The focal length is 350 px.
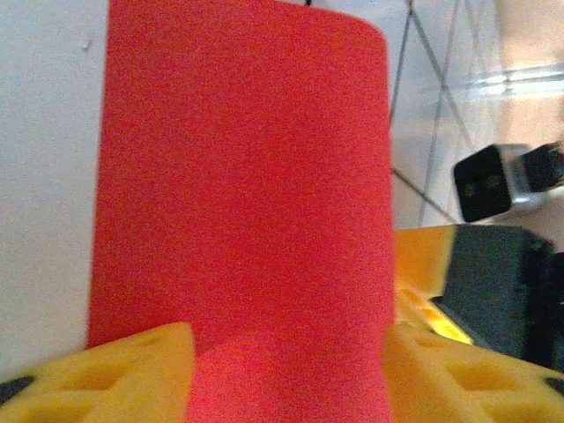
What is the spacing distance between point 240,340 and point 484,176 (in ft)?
0.59

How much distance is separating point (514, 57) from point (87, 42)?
2.378 ft

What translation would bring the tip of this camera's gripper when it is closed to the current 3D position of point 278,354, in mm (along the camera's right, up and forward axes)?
(-2, -11, 18)

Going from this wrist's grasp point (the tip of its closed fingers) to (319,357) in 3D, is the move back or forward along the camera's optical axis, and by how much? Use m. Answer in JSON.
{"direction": "forward", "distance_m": 0.025}

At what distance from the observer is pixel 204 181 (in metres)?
0.10

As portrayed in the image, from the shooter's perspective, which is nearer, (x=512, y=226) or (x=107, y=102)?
(x=107, y=102)

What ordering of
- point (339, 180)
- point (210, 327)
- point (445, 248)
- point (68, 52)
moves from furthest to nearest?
point (445, 248) → point (339, 180) → point (210, 327) → point (68, 52)

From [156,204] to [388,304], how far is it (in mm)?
96

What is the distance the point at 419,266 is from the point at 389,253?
2.1cm

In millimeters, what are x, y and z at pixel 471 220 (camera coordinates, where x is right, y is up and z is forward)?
(119, -4, 217)

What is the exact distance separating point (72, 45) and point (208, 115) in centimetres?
3.5

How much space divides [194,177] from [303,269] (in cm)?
4.7

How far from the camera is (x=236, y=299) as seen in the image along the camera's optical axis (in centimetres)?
10.4

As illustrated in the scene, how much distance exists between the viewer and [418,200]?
0.907ft

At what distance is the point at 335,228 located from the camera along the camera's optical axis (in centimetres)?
12.1

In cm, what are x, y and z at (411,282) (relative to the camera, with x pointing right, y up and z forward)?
(5.6, -2.9, 14.8)

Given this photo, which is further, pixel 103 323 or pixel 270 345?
pixel 270 345

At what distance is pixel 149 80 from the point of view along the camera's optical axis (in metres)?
0.08

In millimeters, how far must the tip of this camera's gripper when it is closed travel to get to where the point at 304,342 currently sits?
25

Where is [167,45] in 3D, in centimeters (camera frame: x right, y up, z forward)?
(-2.8, 4.2, 8.7)

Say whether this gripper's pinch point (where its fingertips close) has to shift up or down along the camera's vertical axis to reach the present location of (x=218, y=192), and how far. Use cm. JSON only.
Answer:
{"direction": "up", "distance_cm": 4.0}

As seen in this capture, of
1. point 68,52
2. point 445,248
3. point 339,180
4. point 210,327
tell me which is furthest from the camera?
point 445,248

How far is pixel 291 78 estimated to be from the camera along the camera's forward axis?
4.40 inches

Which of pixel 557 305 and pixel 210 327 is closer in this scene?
pixel 210 327

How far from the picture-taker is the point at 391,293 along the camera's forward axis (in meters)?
0.14

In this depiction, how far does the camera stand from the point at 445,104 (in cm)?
30.9

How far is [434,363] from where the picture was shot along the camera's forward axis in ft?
0.23
